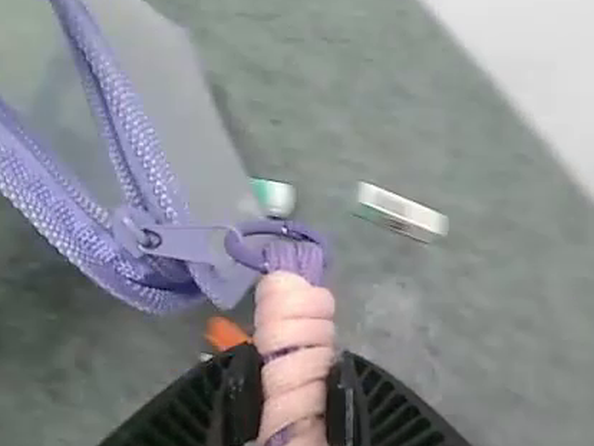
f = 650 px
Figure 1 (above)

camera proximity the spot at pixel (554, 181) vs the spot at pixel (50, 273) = spot at pixel (50, 273)
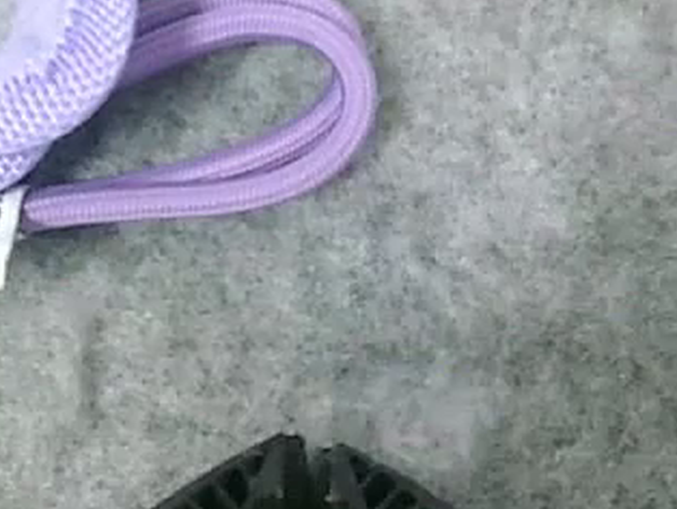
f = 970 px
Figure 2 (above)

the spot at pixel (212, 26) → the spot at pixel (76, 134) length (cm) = 3
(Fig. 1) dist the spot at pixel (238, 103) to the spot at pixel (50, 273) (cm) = 15
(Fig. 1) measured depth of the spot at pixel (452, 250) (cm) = 42
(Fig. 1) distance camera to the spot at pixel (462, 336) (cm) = 40
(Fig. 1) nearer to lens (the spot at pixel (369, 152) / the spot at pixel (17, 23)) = spot at pixel (17, 23)
